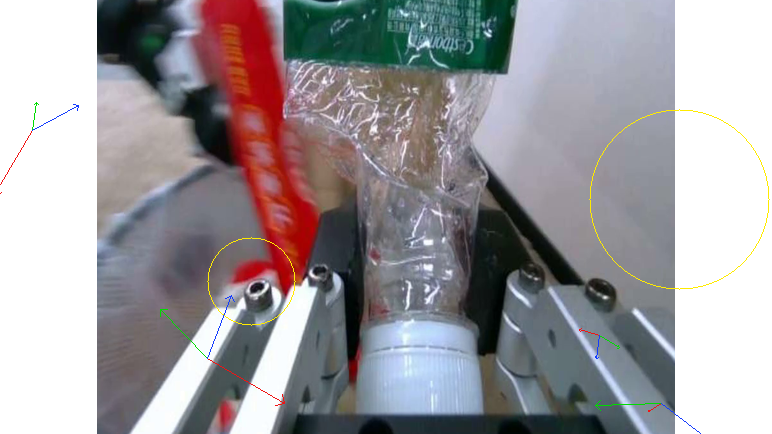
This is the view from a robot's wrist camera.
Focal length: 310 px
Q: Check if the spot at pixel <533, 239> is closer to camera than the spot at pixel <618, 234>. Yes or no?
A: No
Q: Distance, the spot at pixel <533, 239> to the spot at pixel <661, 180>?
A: 358 mm
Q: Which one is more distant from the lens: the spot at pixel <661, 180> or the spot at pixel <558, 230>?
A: The spot at pixel <558, 230>
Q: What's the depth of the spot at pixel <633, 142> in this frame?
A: 749 mm
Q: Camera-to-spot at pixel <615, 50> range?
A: 765 mm
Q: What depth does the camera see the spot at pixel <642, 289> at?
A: 769 mm
